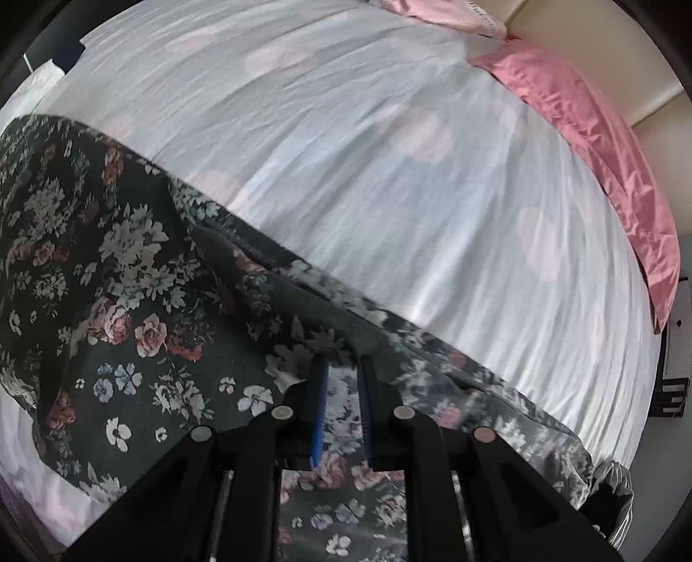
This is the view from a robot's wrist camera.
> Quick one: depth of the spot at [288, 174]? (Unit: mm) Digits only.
175
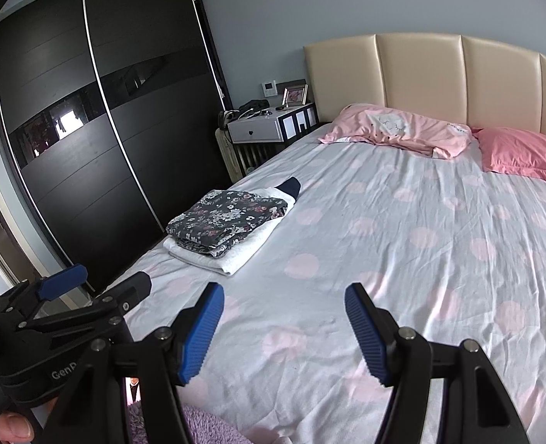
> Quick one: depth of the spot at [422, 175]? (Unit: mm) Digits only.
657
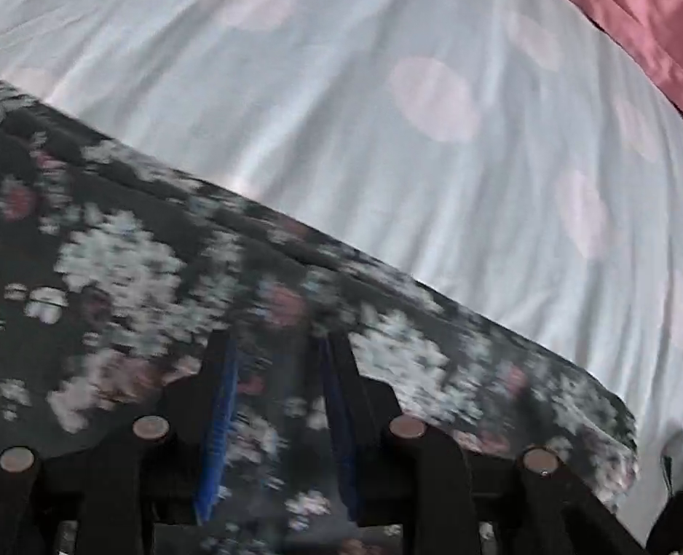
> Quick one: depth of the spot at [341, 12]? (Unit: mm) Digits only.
304
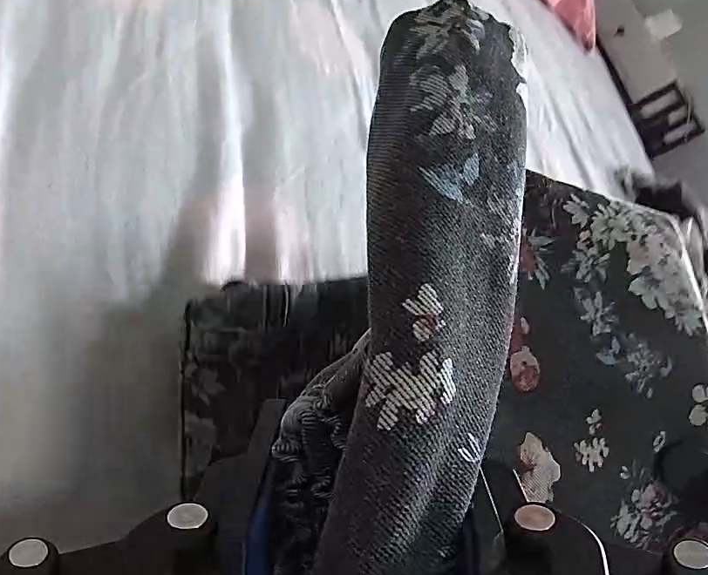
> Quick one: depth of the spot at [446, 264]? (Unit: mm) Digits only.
102
